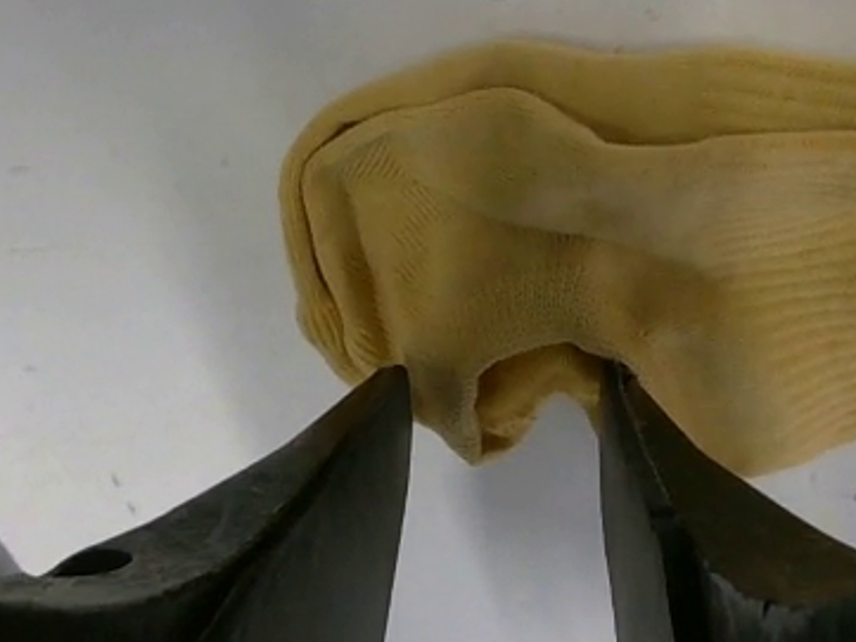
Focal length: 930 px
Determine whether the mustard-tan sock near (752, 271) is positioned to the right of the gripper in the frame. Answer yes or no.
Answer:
yes
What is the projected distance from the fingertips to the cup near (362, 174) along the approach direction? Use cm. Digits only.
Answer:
no cup in this image
